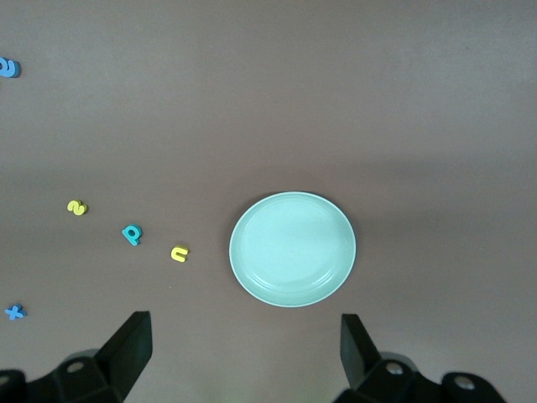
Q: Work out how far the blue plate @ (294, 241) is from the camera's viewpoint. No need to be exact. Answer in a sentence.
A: The blue plate @ (294, 241) sits about 53 cm away.
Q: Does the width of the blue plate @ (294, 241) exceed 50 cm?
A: No.
